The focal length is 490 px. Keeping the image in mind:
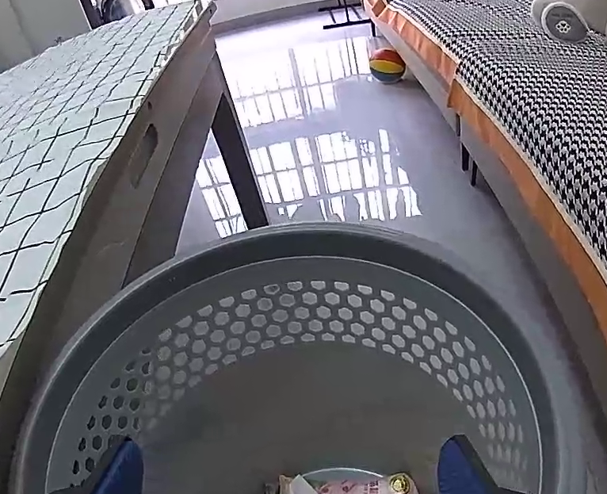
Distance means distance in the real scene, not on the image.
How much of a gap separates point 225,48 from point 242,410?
3.21m

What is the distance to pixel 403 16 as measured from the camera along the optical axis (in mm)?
1592

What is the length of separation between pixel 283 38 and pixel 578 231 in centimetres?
283.2

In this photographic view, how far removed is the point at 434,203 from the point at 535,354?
1300 mm

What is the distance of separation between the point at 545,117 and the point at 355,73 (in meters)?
1.66

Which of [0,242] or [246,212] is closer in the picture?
[0,242]

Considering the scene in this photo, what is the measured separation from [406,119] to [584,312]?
4.273ft

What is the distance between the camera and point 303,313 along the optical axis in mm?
311

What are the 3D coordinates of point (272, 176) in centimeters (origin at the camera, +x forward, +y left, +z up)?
(172.7, 11.0, 25.3)

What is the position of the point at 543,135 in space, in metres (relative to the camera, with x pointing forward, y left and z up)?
(0.794, -0.430, 0.217)

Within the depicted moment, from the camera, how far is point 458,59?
1163mm

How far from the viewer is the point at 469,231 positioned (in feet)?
4.32

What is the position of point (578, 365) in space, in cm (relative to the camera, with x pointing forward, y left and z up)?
(89.5, -59.0, -22.8)

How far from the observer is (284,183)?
5.490 ft

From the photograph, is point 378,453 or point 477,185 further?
point 477,185

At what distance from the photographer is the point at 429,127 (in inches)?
70.79

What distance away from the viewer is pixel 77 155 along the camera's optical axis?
0.39m

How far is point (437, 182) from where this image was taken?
59.66 inches

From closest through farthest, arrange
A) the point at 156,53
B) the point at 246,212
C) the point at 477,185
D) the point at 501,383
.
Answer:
the point at 501,383, the point at 156,53, the point at 246,212, the point at 477,185

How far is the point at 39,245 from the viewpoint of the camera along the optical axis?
0.945ft

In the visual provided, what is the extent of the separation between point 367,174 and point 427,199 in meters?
0.25

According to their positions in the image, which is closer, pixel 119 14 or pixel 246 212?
pixel 246 212

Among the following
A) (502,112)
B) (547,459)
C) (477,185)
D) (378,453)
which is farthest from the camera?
(477,185)
